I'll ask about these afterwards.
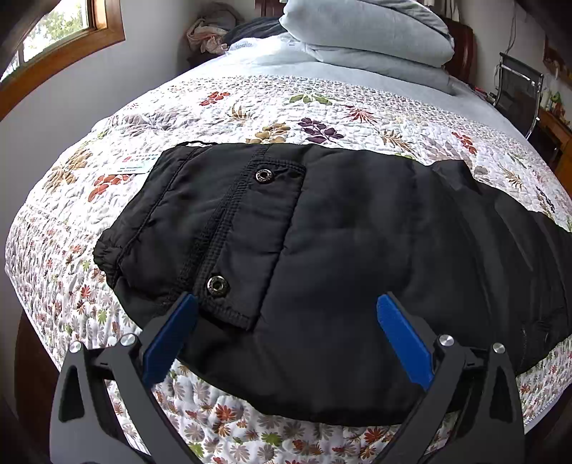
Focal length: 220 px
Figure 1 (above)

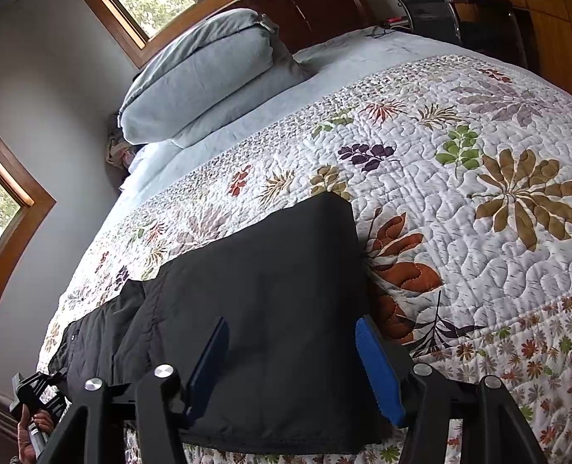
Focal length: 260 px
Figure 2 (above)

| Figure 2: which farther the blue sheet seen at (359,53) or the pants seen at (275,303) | blue sheet |
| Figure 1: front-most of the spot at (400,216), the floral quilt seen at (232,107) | spot at (400,216) |
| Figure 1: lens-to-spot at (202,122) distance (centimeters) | 35.0 |
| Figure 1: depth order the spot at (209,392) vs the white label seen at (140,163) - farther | white label seen at (140,163) |
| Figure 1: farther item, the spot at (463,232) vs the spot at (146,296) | spot at (463,232) |
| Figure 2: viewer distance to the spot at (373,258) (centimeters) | 23.9 |
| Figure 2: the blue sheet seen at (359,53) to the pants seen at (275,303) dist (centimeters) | 99.9 |
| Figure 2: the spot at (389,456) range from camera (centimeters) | 11.7 |
